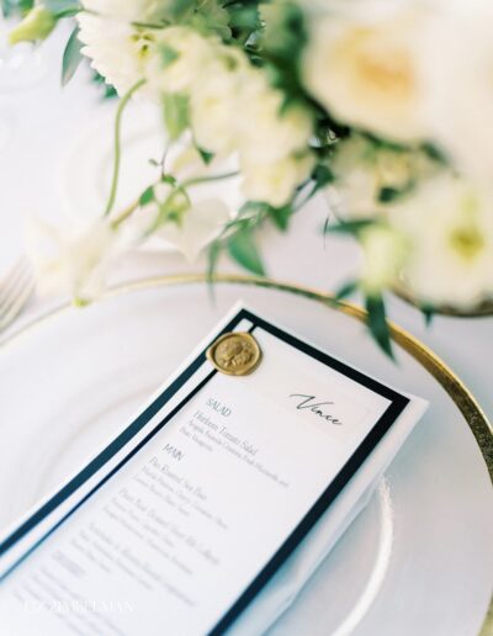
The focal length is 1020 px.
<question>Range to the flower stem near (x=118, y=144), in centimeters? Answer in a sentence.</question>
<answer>The distance between the lens and the flower stem near (x=118, y=144) is 48.1 cm.</answer>
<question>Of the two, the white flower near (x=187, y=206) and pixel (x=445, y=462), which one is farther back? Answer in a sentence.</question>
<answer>When the white flower near (x=187, y=206) and pixel (x=445, y=462) are compared by camera distance, the farther is pixel (x=445, y=462).</answer>
